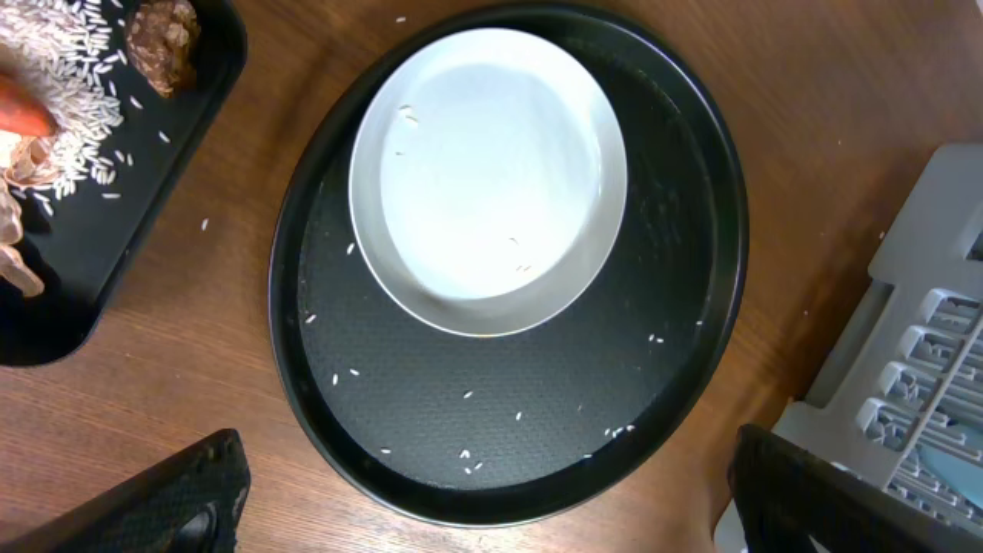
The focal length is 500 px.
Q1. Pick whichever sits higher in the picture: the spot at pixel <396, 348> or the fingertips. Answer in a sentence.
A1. The spot at pixel <396, 348> is higher in the picture.

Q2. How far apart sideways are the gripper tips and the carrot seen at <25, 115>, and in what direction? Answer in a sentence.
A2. Seen from the wrist camera, the carrot seen at <25, 115> is offset from the fingertips by 0.207m to the left.

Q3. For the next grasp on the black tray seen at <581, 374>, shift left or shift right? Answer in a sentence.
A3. To grasp the black tray seen at <581, 374>, the jaws have to slide right.

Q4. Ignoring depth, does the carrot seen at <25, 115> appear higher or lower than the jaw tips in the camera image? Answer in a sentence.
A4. In the camera image, the carrot seen at <25, 115> appears higher than the jaw tips.

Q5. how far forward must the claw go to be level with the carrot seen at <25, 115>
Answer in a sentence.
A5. Counting only the direction the gripper points, the carrot seen at <25, 115> is ahead of the jaw tips by 0.156m.

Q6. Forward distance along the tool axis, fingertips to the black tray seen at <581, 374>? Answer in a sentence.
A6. The forward distance from the fingertips along the tool axis to the black tray seen at <581, 374> is 0.249m.

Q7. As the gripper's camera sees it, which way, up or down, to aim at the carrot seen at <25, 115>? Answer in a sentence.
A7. For the fingers to point right at the carrot seen at <25, 115>, the wrist-cam view says move up.

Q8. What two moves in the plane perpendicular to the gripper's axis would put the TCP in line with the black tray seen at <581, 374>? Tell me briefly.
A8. Shift 0.068m to the right and 0.169m down.

